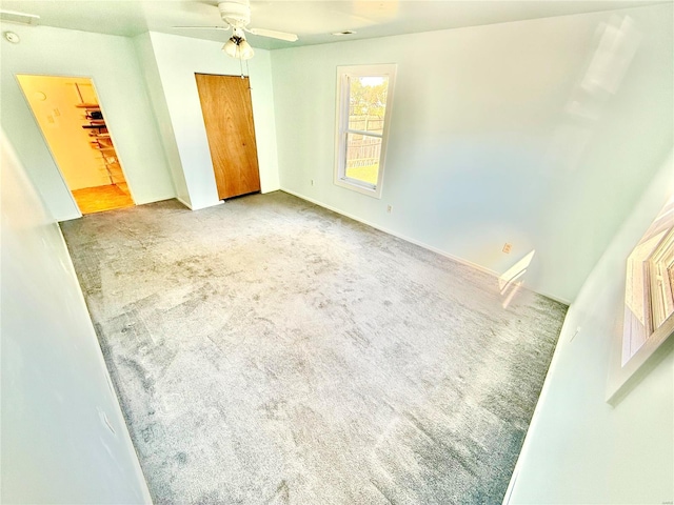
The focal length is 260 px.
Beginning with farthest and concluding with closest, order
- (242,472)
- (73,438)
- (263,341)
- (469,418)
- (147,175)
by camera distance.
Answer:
(147,175) → (263,341) → (469,418) → (242,472) → (73,438)

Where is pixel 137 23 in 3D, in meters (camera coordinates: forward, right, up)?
(2.81, -2.12, 2.44)

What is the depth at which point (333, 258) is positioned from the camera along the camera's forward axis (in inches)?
126

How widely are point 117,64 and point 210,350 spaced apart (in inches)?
164

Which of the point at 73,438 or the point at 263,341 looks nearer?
the point at 73,438

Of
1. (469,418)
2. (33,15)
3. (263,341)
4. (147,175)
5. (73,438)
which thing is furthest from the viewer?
(147,175)

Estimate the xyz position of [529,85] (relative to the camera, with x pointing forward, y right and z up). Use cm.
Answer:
(228, 166, 144)

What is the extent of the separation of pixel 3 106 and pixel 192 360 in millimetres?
3932

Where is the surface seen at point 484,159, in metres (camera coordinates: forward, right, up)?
(2.69, 1.51, 0.95)

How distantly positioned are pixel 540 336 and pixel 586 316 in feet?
1.82

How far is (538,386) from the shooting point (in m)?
1.81

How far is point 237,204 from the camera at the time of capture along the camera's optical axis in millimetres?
4582

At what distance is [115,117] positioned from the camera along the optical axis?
3.77 meters

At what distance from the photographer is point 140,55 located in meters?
3.57

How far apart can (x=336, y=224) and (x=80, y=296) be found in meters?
2.94

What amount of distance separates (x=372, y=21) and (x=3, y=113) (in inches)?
169

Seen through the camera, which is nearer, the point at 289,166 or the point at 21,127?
the point at 21,127

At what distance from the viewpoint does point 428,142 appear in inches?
119

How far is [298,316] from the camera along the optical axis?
2326 millimetres

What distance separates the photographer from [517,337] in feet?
7.26

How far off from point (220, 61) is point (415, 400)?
15.7 ft

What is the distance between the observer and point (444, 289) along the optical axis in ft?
8.95

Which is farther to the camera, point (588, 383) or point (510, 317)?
point (510, 317)
